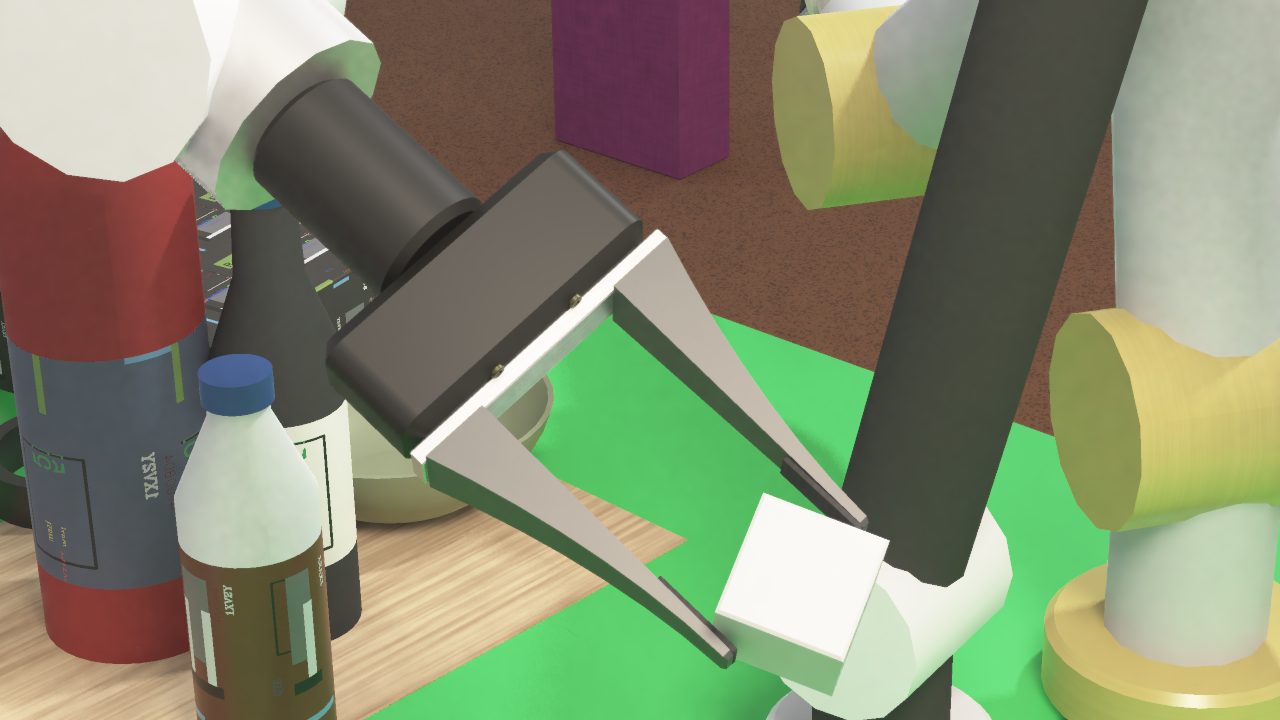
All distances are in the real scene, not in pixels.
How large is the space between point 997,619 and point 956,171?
0.356 m

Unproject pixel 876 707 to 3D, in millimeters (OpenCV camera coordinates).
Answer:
(93, 137, 1068)

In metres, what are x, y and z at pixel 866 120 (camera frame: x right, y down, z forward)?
(0.105, -0.111, 1.256)

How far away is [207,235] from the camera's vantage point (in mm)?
1505

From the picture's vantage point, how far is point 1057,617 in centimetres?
119.9

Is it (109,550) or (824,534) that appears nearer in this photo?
(824,534)

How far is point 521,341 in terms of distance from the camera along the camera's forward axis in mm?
849

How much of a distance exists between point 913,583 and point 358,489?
13.50 inches

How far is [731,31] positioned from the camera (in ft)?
14.314

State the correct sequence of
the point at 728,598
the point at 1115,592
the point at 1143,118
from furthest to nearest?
1. the point at 1115,592
2. the point at 1143,118
3. the point at 728,598

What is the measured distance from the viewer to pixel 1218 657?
3.810 ft

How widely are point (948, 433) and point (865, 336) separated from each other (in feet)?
7.739

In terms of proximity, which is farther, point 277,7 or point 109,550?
point 109,550

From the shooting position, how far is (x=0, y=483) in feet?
4.423

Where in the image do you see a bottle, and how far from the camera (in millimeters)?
[252,557], 1098 millimeters

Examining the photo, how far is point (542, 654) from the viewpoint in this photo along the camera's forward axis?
1.243 m

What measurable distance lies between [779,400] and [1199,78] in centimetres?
43.7

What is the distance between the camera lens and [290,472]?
110.1 cm
